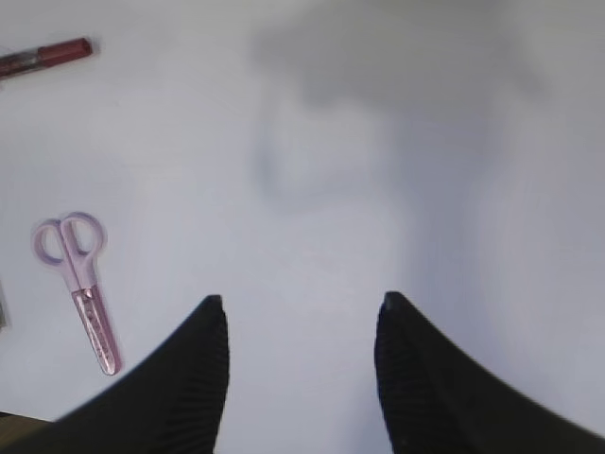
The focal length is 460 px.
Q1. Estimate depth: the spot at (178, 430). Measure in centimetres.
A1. Approximately 7.6cm

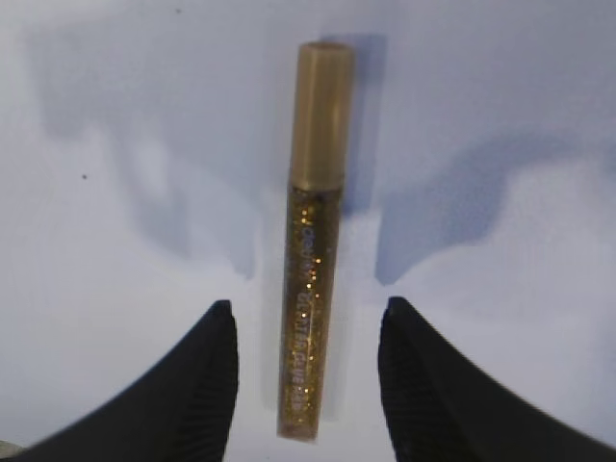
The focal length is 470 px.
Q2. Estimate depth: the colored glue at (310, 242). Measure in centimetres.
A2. Approximately 12.0cm

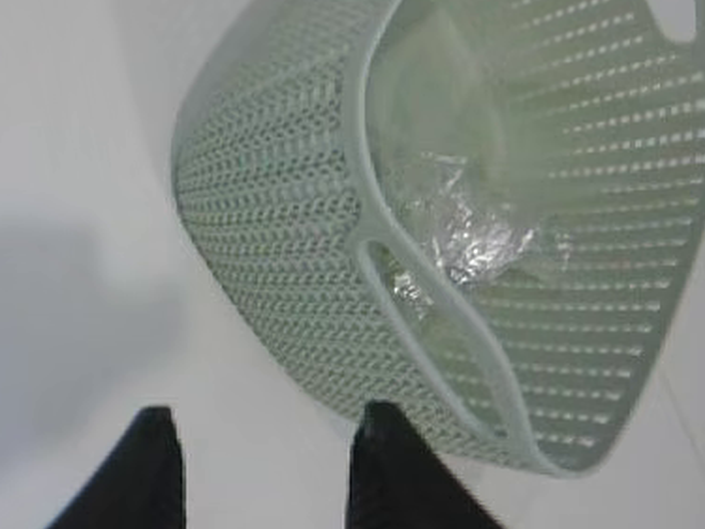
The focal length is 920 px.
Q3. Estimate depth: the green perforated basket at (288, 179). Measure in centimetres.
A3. Approximately 22.9cm

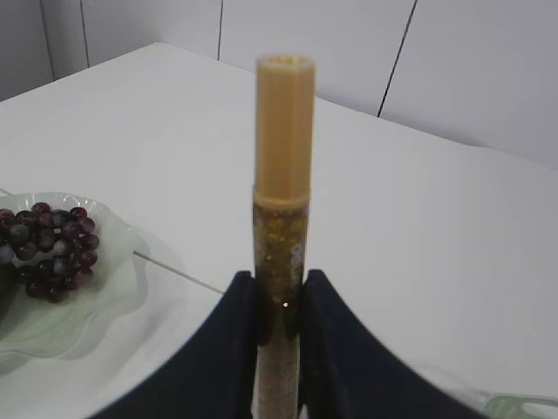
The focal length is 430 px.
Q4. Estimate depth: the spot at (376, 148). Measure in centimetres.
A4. Approximately 78.4cm

